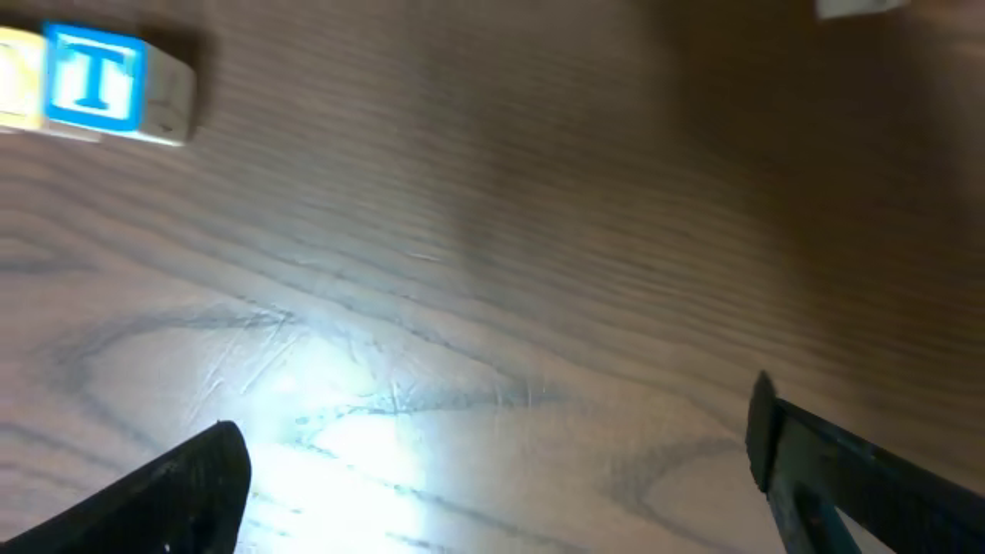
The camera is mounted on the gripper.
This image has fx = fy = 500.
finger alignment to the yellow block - 14.6 cm left, then 6.5 cm up
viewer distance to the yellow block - 15.7 cm
